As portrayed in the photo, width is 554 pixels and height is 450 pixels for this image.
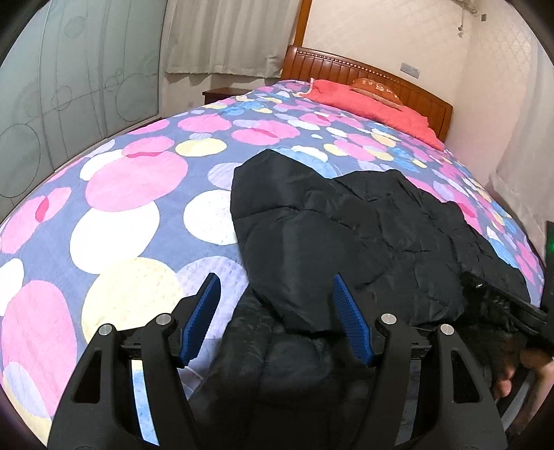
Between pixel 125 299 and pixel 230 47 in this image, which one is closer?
pixel 125 299

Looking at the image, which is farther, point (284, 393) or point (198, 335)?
point (284, 393)

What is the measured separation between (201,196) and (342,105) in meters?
1.153

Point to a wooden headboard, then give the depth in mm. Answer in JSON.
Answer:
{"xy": [364, 73], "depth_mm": 1251}

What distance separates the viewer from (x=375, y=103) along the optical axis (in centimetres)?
105.6

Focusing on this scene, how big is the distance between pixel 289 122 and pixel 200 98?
5.450ft

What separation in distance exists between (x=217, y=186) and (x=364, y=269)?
213mm

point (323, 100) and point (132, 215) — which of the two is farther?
point (323, 100)

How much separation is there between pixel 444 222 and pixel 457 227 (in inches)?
1.54

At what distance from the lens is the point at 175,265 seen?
17.9cm

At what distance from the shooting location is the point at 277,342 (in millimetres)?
122

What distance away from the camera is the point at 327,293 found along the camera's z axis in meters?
0.131

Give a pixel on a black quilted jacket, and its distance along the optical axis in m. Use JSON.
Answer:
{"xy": [346, 235], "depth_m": 0.164}

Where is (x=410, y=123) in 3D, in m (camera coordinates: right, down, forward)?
(0.836, -0.631, 1.034)

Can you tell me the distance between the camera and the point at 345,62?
49.07 inches

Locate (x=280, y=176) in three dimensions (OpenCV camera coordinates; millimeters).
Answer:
(3, -42, 186)

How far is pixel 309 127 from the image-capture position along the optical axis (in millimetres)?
610

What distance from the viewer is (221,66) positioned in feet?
4.520

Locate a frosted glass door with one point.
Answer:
[87, 69]

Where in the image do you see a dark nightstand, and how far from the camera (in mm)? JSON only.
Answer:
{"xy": [222, 93], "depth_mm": 1367}

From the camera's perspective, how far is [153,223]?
0.208 metres
